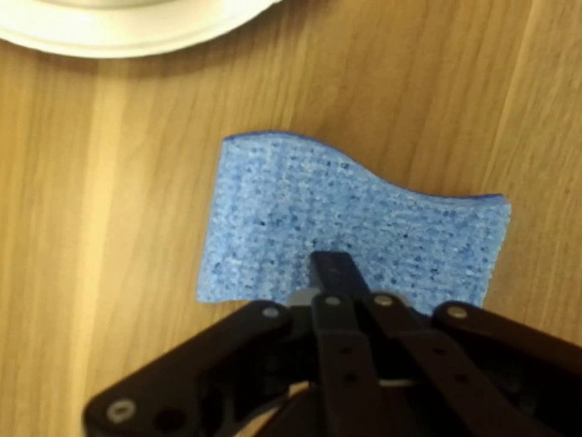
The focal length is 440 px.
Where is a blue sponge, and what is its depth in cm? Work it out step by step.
Pixel: (300, 202)
Edge pixels: (211, 211), (495, 261)
Apparent span = √((495 − 211)² + (261 − 211)²) = 288 px
Actual span ≈ 11.7 cm
Depth = focal length × actual span ÷ apparent span = 440 × 11.7 ÷ 288 = 17.9 cm
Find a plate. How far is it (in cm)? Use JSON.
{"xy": [149, 29], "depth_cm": 15.8}
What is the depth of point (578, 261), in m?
0.189
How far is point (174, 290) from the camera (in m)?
0.194
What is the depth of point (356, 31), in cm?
17.6
